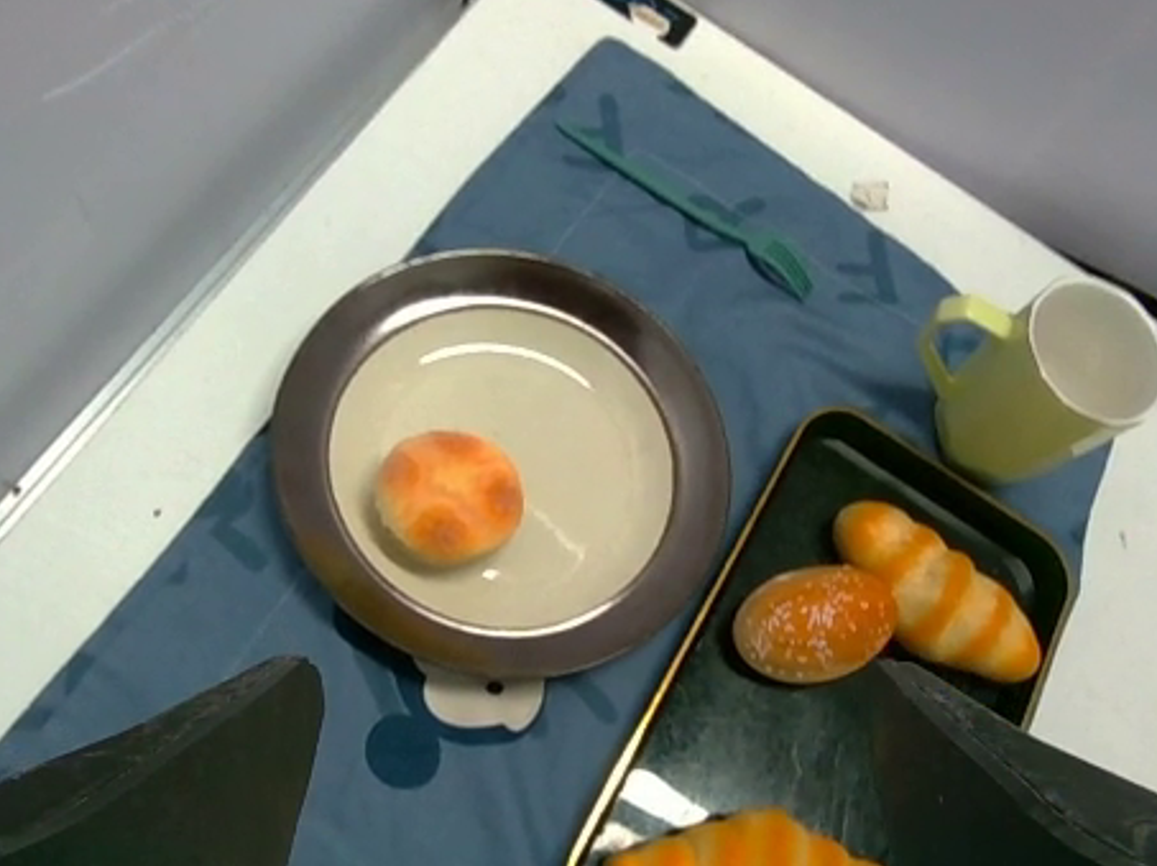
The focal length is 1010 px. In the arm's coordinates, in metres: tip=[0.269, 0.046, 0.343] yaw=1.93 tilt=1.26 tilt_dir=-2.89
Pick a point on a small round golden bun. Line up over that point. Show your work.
Small round golden bun: at (448, 489)
Spot straight below the gripper: (390, 852)
Offset right in the image ≈ 0.009 m
Offset up in the image ≈ 0.157 m
Image right, in the arm's axes = (cos(yaw), sin(yaw)) = (cos(1.93), sin(1.93)) = (-0.352, 0.936)
Image up, in the arm's axes = (-sin(yaw), cos(yaw)) = (-0.936, -0.352)
Move = offset right · image right + offset up · image up = 0.009 · (-0.352, 0.936) + 0.157 · (-0.936, -0.352) = (-0.150, -0.047) m
New position = tip + move = (0.269, 0.046) + (-0.150, -0.047) = (0.119, -0.001) m
Distance to move = √((-0.150)² + (-0.047)²) = 0.157 m
Lined up before the move (within 0.02 m)? 0.157 ≥ 0.02, so no
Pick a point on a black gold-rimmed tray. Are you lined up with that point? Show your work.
Black gold-rimmed tray: at (726, 744)
Spot straight below the gripper: (390, 852)
Offset right in the image ≈ 0.159 m
Offset up in the image ≈ 0.057 m
Image right, in the arm's axes = (cos(yaw), sin(yaw)) = (cos(1.93), sin(1.93)) = (-0.352, 0.936)
Image up, in the arm's axes = (-sin(yaw), cos(yaw)) = (-0.936, -0.352)
Move = offset right · image right + offset up · image up = 0.159 · (-0.352, 0.936) + 0.057 · (-0.936, -0.352) = (-0.109, 0.129) m
New position = tip + move = (0.269, 0.046) + (-0.109, 0.129) = (0.160, 0.175) m
Distance to move = √((-0.109)² + 0.129²) = 0.169 m
Lined up (within 0.02 m)? 0.169 ≥ 0.02, so no
